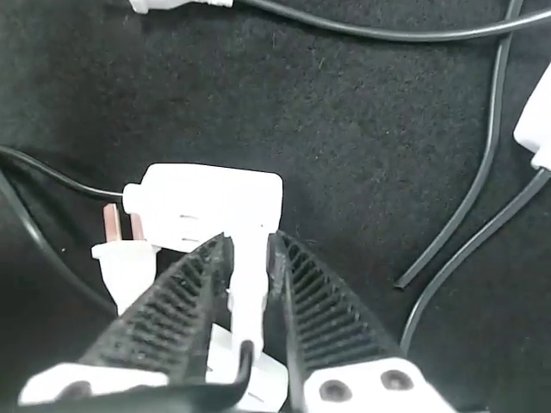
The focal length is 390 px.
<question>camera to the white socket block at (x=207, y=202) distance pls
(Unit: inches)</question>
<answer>5.3 inches</answer>
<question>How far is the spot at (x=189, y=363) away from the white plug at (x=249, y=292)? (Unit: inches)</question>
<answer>1.5 inches</answer>
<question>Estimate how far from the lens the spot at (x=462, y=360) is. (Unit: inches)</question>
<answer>6.3 inches</answer>
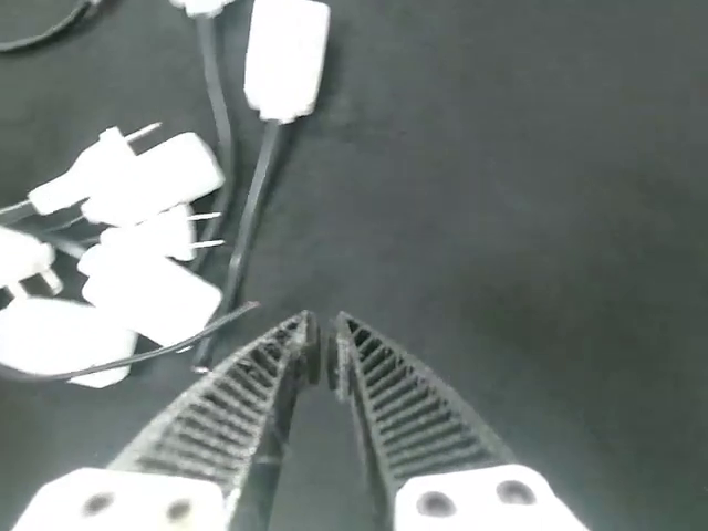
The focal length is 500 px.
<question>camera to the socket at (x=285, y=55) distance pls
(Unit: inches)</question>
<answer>9.0 inches</answer>
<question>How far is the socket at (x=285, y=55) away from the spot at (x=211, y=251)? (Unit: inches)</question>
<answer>3.8 inches</answer>
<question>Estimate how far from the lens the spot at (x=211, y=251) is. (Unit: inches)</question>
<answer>9.2 inches</answer>
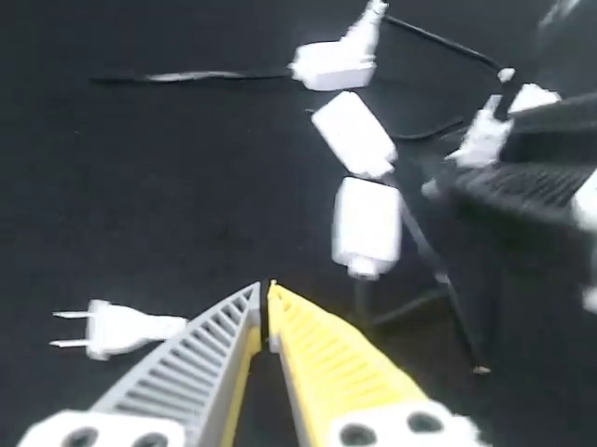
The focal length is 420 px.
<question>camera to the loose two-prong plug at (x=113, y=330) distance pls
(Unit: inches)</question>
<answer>7.3 inches</answer>
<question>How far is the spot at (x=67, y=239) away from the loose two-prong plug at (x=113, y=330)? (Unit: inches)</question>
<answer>2.3 inches</answer>
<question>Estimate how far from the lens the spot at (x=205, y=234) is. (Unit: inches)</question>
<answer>9.0 inches</answer>
